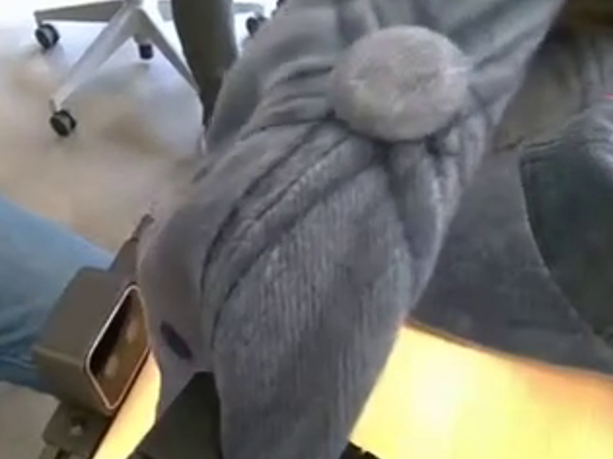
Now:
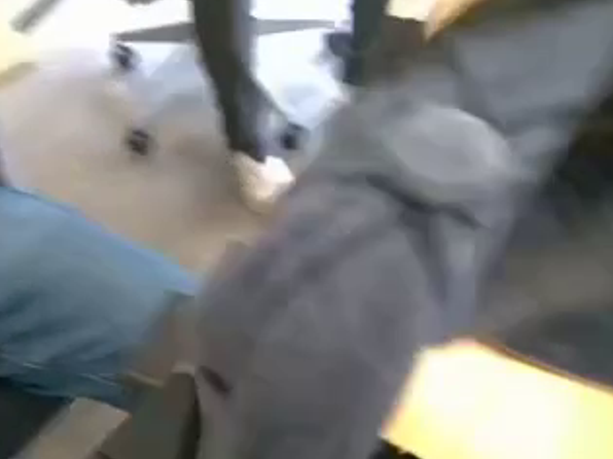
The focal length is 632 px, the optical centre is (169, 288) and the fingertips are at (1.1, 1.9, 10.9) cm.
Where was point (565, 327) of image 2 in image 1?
[465, 298]
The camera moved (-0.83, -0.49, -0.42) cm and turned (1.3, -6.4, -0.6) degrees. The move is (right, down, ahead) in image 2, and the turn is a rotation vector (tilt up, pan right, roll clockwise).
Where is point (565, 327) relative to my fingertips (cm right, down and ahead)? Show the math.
Match in image 1: (465, 298)
Lens distortion: small, but the shift is too small to rely on once the turn is undone
Estimated depth ≈ 26.1 cm
Right of the camera = (x − centre x) × depth ÷ focal length = (565 − 169) × 26.1 ÷ 632 = 16.4 cm
Down from the camera = (y − centre y) × depth ÷ focal length = (327 − 288) × 26.1 ÷ 632 = 1.6 cm
Offset = (right, down, depth) − fingertips = (16.4, 1.6, 26.1) − (1.1, 1.9, 10.9) = (15.3, -0.3, 15.2) cm
Is that point where the fingertips would close? no
